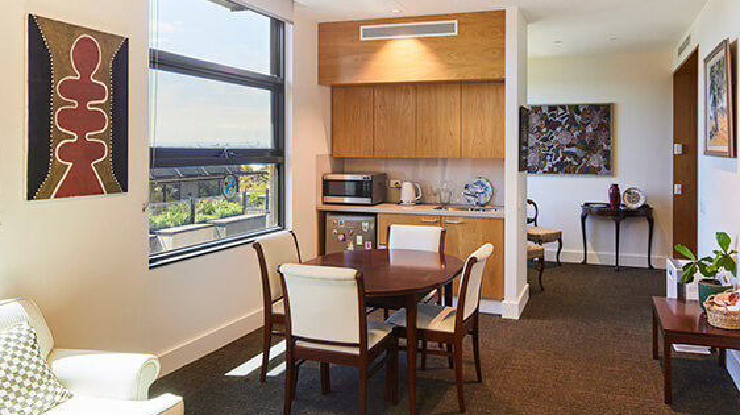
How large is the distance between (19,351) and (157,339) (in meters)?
1.33

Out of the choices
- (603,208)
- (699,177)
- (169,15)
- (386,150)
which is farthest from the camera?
(603,208)

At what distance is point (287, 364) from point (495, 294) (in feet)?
8.22

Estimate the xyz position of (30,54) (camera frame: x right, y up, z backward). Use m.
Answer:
(-1.55, 0.71, -2.78)

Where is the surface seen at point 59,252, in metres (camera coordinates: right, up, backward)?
(-1.52, -0.22, -3.01)

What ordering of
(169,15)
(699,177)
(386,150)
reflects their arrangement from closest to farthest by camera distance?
(169,15), (699,177), (386,150)

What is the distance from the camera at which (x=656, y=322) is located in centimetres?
358

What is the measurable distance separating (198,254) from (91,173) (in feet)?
3.53

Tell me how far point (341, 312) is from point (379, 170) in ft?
10.7

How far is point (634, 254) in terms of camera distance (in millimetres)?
6742

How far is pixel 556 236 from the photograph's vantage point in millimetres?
6194

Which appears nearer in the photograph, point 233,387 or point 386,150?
point 233,387

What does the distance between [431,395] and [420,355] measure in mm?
657

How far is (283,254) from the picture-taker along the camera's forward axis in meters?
3.81

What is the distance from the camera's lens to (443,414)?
3046 mm

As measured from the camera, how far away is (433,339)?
3146 millimetres

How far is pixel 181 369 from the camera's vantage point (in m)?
3.83

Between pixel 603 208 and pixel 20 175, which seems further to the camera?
pixel 603 208

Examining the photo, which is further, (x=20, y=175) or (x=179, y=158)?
(x=179, y=158)

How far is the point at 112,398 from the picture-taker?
2532 mm

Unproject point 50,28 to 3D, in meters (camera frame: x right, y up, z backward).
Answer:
(-1.51, 0.86, -2.86)

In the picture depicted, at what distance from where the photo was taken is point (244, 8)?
14.6 feet

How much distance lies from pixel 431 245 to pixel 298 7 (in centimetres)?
237
